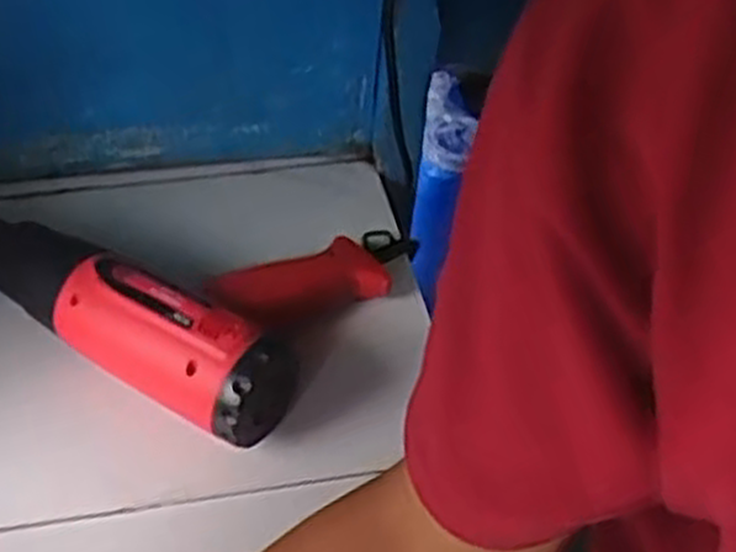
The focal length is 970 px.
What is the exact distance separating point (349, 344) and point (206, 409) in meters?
0.138

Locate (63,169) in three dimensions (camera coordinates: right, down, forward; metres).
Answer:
(-0.253, -0.089, 0.797)

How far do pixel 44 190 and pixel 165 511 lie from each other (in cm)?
32.8

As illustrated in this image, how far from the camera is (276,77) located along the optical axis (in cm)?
79.8

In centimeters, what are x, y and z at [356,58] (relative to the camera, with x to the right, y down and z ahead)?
(-0.9, -17.7, 78.8)

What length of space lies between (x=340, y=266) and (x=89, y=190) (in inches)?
9.57

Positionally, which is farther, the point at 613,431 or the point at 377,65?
the point at 377,65

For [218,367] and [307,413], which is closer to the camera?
[218,367]

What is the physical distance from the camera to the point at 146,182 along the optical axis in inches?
31.83

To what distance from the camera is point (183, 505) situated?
1.938ft

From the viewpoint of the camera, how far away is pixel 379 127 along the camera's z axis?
2.695 feet

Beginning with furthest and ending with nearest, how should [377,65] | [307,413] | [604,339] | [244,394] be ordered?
[377,65] > [307,413] > [244,394] > [604,339]

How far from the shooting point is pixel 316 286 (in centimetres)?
68.0

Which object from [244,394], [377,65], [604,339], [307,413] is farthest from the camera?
[377,65]

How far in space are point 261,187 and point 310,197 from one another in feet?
0.138

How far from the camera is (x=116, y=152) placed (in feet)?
2.652

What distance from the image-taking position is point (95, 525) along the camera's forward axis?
22.67 inches

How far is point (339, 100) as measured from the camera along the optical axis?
0.809 meters

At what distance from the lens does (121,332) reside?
60.6 centimetres

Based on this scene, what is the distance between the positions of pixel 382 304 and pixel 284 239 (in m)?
0.143

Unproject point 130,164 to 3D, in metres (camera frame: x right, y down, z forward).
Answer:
(-0.203, -0.095, 0.820)

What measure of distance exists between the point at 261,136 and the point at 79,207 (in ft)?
0.535

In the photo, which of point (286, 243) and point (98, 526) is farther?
point (286, 243)
